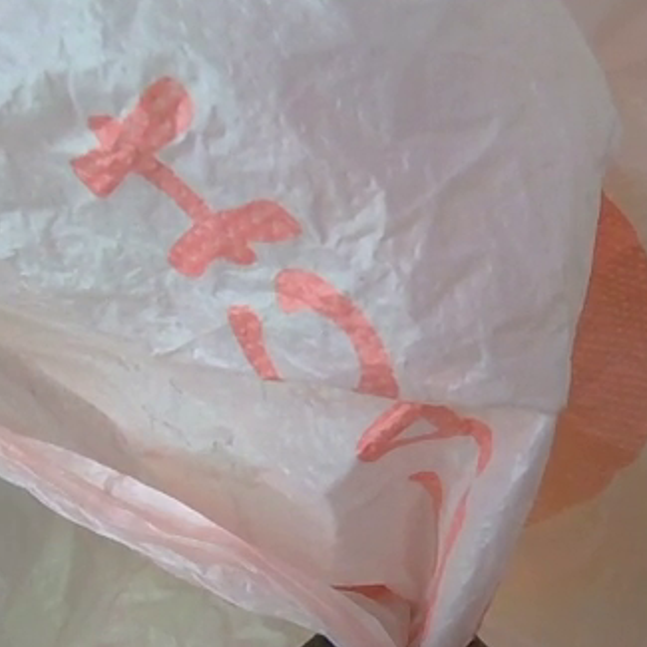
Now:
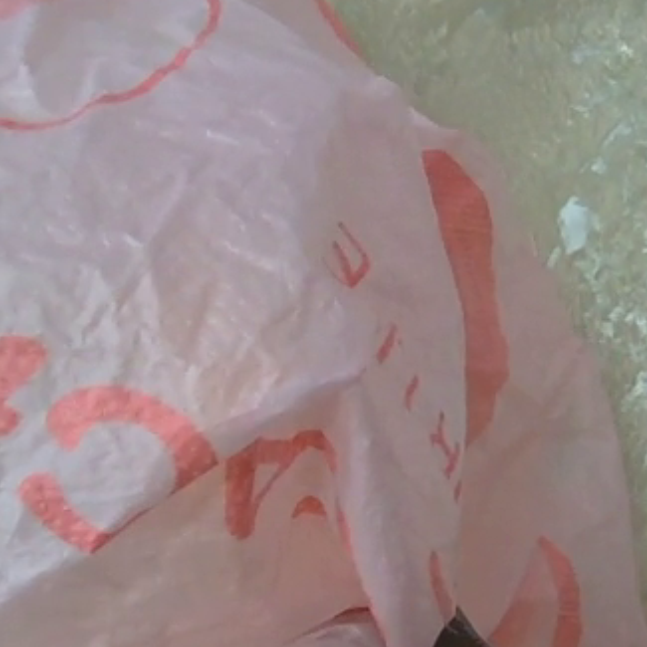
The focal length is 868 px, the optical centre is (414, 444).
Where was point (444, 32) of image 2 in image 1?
out of view
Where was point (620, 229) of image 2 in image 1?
out of view
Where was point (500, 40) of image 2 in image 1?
out of view
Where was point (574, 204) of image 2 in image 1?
out of view
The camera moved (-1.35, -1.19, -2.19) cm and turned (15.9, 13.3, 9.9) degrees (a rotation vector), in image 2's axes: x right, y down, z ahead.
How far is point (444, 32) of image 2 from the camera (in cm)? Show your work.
In image 1: out of view, so can't triangulate
Estimated depth ≈ 27.3 cm
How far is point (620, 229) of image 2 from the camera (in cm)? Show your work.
In image 1: out of view, so can't triangulate
Estimated depth ≈ 25.3 cm
